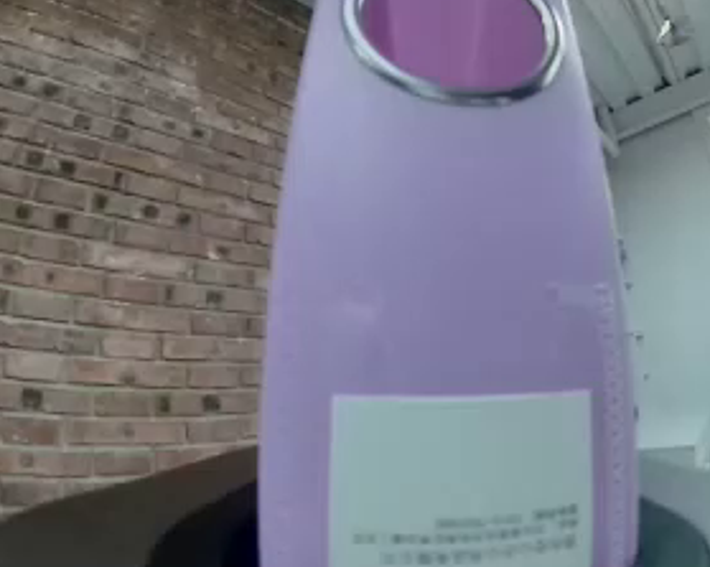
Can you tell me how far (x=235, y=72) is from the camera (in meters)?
1.059

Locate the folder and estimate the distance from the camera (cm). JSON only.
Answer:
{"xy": [449, 273], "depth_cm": 6.1}

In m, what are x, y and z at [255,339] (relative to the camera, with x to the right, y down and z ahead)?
(-0.242, 0.137, 0.949)

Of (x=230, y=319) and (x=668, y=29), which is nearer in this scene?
(x=230, y=319)

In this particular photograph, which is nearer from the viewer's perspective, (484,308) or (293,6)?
(484,308)

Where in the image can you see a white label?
(459, 517)

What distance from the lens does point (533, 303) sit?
59 mm

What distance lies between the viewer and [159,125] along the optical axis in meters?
0.897

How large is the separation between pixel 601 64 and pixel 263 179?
2.330 metres

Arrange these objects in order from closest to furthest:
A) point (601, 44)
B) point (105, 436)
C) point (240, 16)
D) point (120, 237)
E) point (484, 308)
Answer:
point (484, 308) < point (105, 436) < point (120, 237) < point (240, 16) < point (601, 44)

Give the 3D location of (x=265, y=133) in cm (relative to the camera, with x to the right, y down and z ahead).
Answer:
(-27.3, -43.4, 108.9)

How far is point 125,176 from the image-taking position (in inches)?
32.79

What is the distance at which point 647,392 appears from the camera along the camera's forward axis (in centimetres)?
196.5

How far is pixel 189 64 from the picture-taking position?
0.972 m

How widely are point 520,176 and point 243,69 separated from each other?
125.4cm

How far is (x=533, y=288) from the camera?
0.194 ft

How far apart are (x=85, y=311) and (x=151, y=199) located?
288mm

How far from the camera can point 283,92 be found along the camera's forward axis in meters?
1.153

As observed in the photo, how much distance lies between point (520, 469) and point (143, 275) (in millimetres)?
915
